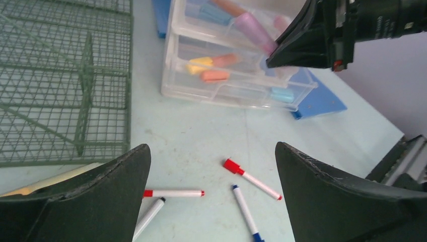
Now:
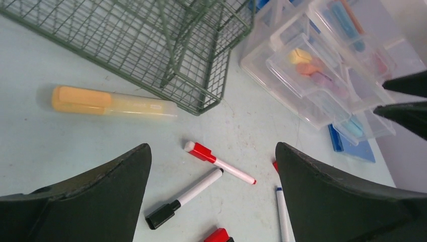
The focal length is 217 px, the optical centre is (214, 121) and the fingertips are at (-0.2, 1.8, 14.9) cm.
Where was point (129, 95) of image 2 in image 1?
[52, 177]
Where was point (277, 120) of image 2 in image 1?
[218, 123]
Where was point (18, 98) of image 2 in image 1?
out of view
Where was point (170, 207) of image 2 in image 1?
out of view
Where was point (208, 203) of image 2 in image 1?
[159, 234]
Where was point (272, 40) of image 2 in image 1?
[167, 64]
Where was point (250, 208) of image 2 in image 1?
[206, 219]
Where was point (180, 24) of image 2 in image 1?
[81, 90]
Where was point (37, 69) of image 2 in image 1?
out of view
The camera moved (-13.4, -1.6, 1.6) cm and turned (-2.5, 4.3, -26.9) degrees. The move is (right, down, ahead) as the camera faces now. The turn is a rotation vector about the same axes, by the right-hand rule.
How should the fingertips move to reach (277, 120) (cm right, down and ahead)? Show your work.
Same point in image 1: (218, 123)
Lens distortion: small
Corrected for the turn = (218, 123) rotated by (2.5, -4.3, 26.9) degrees = (203, 112)
Parallax in x = 203 - 277 = -74 px
Pixels from centre = 203 - 214 = -11 px
Depth = (focal length × move right - pixels from centre × move ahead) / parallax = (217 × (-13.4) - (-11) × 1.6) / (-74) = (-2907.8 - (-17.6)) / (-74) = -2890.2 / (-74) = 39.1 cm
Right of the camera = (x - centre x) × depth / focal length = (277 - 214) × 39.1 / 217 = 11.4 cm
Down from the camera = (y - centre y) × depth / focal length = (120 - 121) × 39.1 / 217 = -0.2 cm
Offset = (right, down, depth) - fingertips = (11.4, -0.2, 39.1) - (-0.2, 1.8, 14.9) = (11.6, -2.0, 24.2) cm
Between the fingers? no
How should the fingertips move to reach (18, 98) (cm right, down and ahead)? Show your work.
Same point in image 1: out of view, so can't triangulate
Estimated depth ≈ 17.7 cm
Right of the camera ≈ -16.2 cm
Down from the camera ≈ -2.0 cm
Offset = (right, down, depth) - fingertips = (-16.2, -2.0, 17.7) - (-0.2, 1.8, 14.9) = (-16.0, -3.8, 2.8) cm
Between the fingers? no
